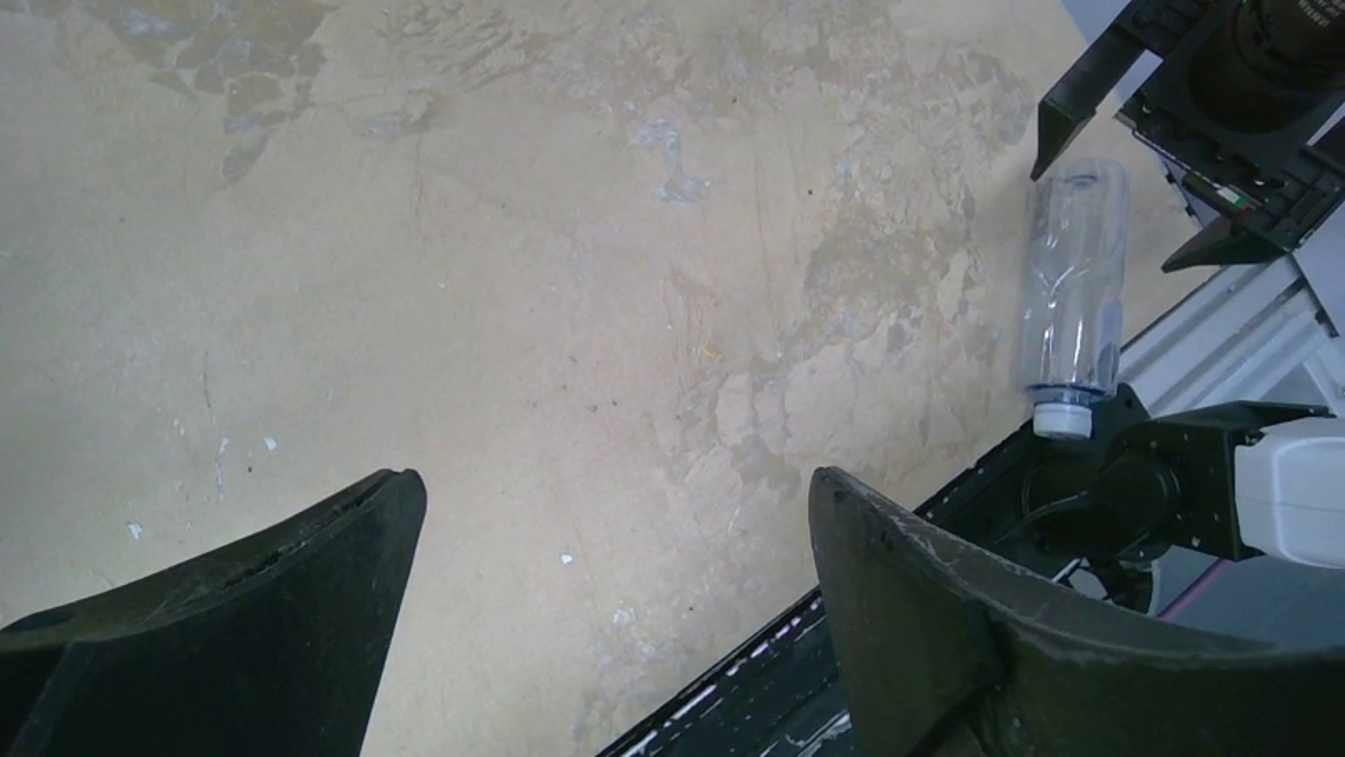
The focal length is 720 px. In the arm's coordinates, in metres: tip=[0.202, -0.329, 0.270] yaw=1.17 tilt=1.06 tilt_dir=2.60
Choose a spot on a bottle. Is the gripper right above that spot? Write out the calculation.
Bottle: at (1072, 322)
Where the gripper would land: (519, 496)
Error right in the image ≈ 0.337 m
Error up in the image ≈ 0.108 m
Image right, in the arm's axes = (cos(yaw), sin(yaw)) = (cos(1.17), sin(1.17)) = (0.390, 0.921)
Image up, in the arm's axes = (-sin(yaw), cos(yaw)) = (-0.921, 0.390)
Move = error right · image right + error up · image up = 0.337 · (0.390, 0.921) + 0.108 · (-0.921, 0.390) = (0.032, 0.352) m
Target = tip + move = (0.202, -0.329) + (0.032, 0.352) = (0.234, 0.023) m
Distance to move = √(0.032² + 0.352²) = 0.353 m
Lined up (within 0.02 m)? 0.353 ≥ 0.02, so no
